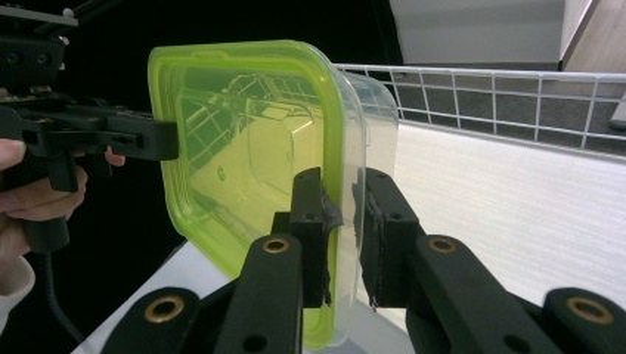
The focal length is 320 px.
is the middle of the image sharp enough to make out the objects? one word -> Yes
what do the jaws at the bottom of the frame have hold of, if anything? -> They're gripping the edge of a clear plastic container with a green rim.
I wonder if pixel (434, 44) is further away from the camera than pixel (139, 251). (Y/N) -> Y
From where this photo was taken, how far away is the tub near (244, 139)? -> 17.8 cm
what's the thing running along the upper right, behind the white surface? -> It's a white wire mesh rack or basket side.
